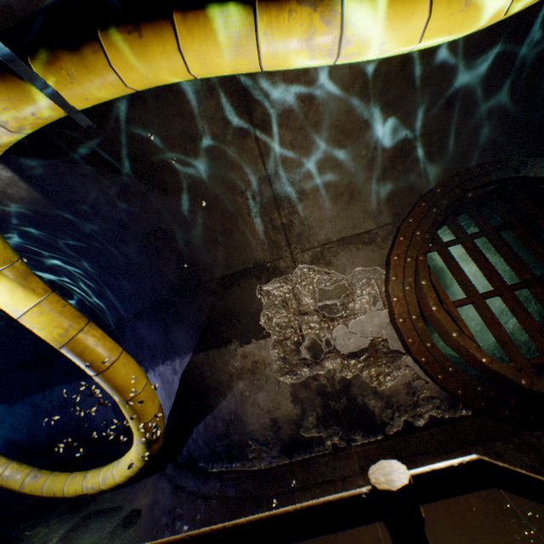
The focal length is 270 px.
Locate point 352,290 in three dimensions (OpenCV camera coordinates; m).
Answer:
(1.06, 0.24, 3.58)

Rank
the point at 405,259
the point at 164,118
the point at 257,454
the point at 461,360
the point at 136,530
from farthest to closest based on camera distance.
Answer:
the point at 461,360, the point at 136,530, the point at 257,454, the point at 405,259, the point at 164,118

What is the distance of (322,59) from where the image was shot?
1.73 metres

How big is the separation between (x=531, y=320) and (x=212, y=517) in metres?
4.24

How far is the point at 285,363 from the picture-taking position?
3.59m

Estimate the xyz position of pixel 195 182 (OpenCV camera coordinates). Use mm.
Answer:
(-899, -1060, 3215)

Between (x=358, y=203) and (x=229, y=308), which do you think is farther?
(x=229, y=308)

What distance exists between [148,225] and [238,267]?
1.29 meters

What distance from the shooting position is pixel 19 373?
766 centimetres

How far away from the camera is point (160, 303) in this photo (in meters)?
4.09

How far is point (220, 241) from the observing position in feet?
11.8

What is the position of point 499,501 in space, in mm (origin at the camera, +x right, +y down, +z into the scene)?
(2176, 2193, 2604)

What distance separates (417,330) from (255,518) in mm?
3204

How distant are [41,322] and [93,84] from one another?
2355mm

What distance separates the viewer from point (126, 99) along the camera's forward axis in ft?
8.11

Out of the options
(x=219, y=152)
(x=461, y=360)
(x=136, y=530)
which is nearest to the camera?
(x=219, y=152)

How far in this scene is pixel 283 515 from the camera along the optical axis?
1.58 feet

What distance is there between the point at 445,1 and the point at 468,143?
7.38 feet

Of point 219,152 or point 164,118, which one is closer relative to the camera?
point 164,118

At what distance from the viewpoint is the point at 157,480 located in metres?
4.60

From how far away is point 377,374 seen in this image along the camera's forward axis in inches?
136

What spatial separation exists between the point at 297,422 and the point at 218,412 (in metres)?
1.12

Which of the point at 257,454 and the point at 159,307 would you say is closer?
the point at 257,454
